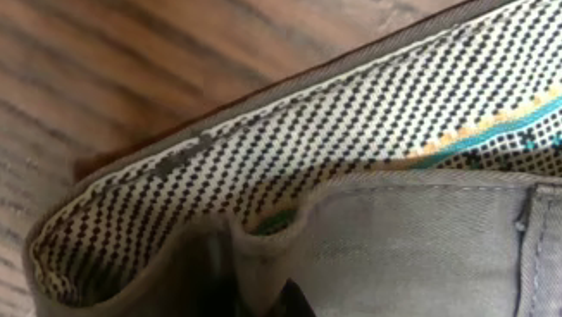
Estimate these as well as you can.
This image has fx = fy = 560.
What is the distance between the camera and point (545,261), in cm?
The depth is 10.4 cm.
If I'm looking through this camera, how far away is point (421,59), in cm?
I'd estimate 9.0 cm.
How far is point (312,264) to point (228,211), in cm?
Close to 1.8 cm.
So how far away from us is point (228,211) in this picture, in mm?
93 mm from the camera.
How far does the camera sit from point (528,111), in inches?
It's roughly 3.7 in from the lens.
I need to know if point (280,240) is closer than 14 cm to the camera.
Yep.
